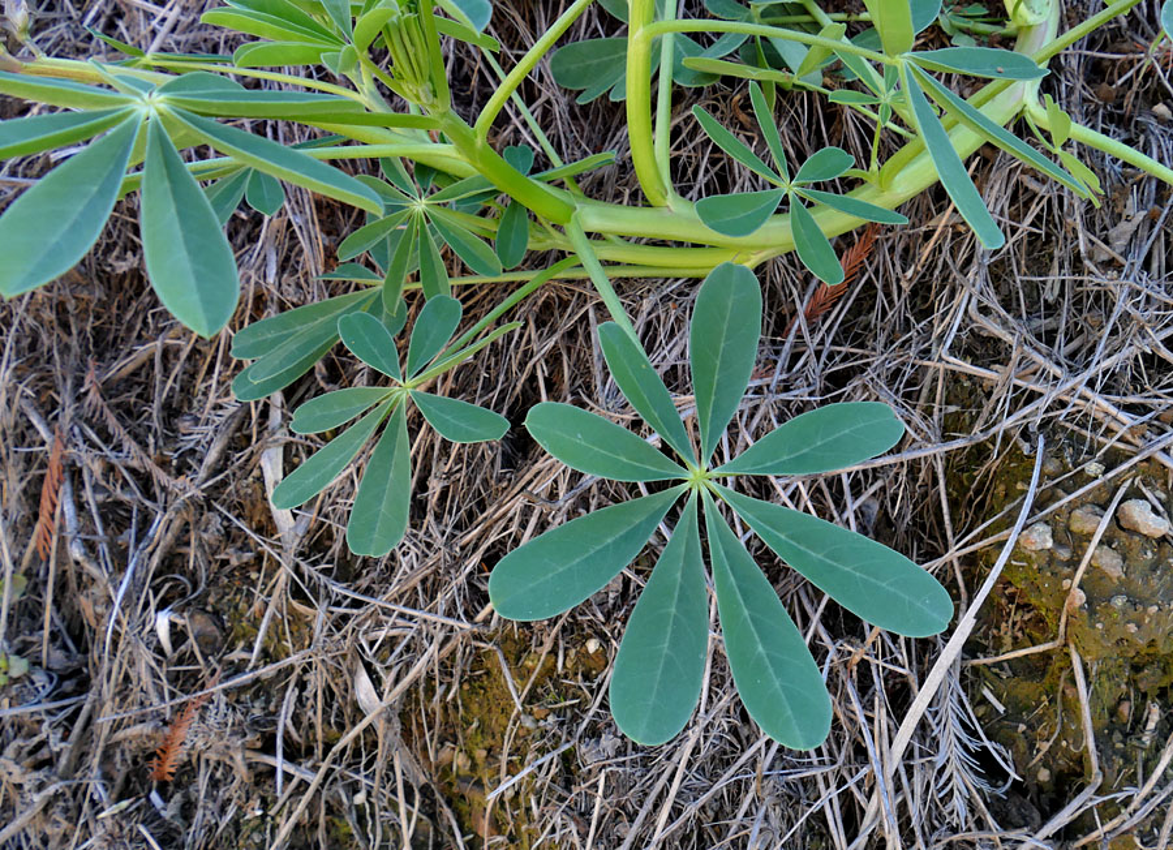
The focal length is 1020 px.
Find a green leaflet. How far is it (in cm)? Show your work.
Position in the image: (764, 645)
Opposite edges: (704, 492), (808, 747)
Size in pixels = √((808 - 704)² + (747 - 492)²) = 275 px
Actual size ≈ 4.9 cm
Depth = focal length × actual size / size in pixels = 1020 × 4.9 / 275 = 18.2 cm
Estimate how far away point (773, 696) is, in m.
0.177
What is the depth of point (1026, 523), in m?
0.242
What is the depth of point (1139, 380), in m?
0.244
